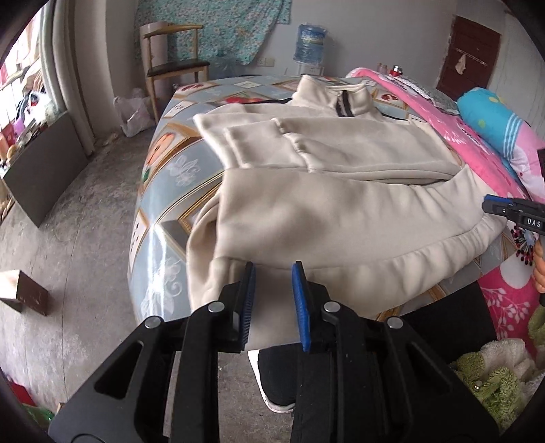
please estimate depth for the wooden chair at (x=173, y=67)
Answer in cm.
92.2
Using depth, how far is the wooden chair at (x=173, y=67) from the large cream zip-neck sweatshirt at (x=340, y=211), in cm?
134.8
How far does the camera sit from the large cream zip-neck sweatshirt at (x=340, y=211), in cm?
17.2
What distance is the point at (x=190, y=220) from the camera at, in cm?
17.6
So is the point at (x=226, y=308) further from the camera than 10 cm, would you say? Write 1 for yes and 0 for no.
0
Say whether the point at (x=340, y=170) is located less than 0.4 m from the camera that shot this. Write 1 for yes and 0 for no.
1
